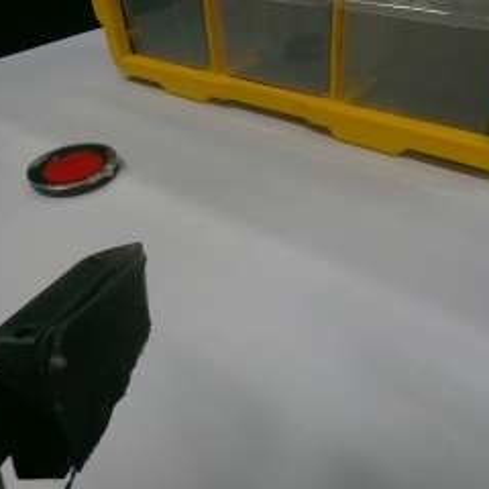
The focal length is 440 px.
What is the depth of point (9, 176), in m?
0.32
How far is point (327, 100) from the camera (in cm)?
33.6
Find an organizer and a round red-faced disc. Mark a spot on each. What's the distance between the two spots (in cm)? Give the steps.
Organizer: pixel (420, 76), depth ≈ 28.9 cm
Round red-faced disc: pixel (76, 168), depth ≈ 30.8 cm
Offset across the image ≈ 24.1 cm
Depth offset = 30.8 - 28.9 = 1.9 cm
Total distance = √(offset across the image² + depth offset²) = √(24.1² + 1.9²) = 24.2 cm
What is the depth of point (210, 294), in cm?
22.1
